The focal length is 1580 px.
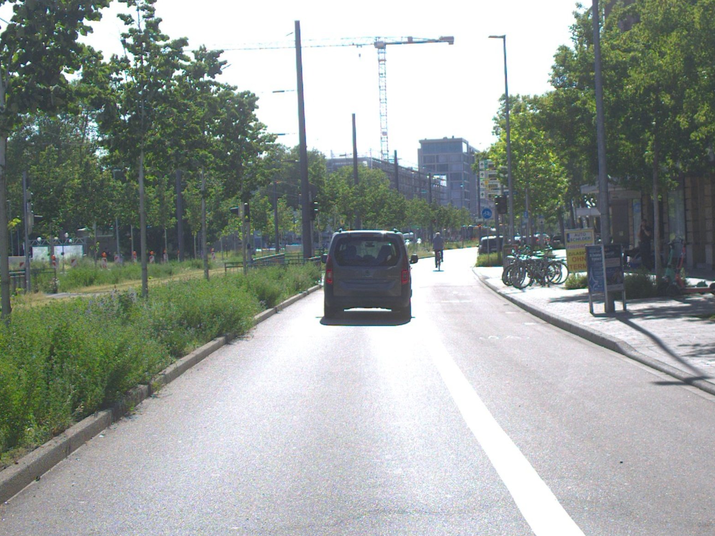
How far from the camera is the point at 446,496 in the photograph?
375 inches

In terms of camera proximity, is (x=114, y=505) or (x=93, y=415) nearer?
(x=114, y=505)

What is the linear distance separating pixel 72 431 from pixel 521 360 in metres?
8.91

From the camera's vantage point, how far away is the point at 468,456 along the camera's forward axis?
1120 cm

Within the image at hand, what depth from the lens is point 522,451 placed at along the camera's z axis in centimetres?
1148

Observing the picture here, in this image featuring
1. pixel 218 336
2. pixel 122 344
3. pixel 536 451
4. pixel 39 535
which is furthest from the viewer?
pixel 218 336

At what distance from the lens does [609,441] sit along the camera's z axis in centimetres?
1194

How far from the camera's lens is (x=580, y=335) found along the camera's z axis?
25065 millimetres

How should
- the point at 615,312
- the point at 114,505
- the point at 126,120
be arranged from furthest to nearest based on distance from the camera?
1. the point at 615,312
2. the point at 126,120
3. the point at 114,505

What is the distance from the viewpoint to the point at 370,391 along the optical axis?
16094mm

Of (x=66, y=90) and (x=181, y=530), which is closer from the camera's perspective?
(x=181, y=530)

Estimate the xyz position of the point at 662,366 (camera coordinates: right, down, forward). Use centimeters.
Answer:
(362, 116, 1867)

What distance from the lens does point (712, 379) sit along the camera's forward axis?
16.6m

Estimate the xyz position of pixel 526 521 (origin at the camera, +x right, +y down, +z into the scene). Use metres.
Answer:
(0.93, 1.39, 8.73)

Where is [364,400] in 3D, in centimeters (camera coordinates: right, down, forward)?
(7, 128, 1535)

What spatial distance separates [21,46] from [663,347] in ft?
31.3

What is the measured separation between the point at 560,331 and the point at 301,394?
11.5 metres

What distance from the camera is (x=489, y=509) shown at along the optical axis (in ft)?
29.9

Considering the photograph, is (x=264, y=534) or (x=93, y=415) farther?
(x=93, y=415)

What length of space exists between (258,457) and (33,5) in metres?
6.34

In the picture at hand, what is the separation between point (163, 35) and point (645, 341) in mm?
9322

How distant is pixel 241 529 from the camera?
856cm

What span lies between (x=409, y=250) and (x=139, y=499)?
21883mm
